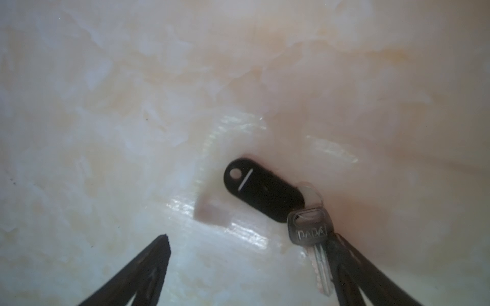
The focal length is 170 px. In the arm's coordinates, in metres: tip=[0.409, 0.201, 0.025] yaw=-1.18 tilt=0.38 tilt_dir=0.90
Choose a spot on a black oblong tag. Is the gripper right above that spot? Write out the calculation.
Black oblong tag: pixel (250, 183)
Where the gripper would land: (249, 229)
Offset right in the image: about 0.001 m
Offset up in the image: about 0.029 m
Image right, in the arm's axes = (cos(yaw), sin(yaw)) = (cos(-1.18), sin(-1.18)) = (0.381, -0.925)
Image up, in the arm's axes = (-sin(yaw), cos(yaw)) = (0.925, 0.381)
Move = offset right * image right + offset up * image up = 0.001 * (0.381, -0.925) + 0.029 * (0.925, 0.381) = (0.027, 0.010) m
Goal = tip + move = (0.409, 0.201) + (0.027, 0.010) = (0.436, 0.211) m
Distance to move = sqrt(0.027^2 + 0.010^2) = 0.029 m
Lined up (within 0.02 m)? 0.029 >= 0.02, so no
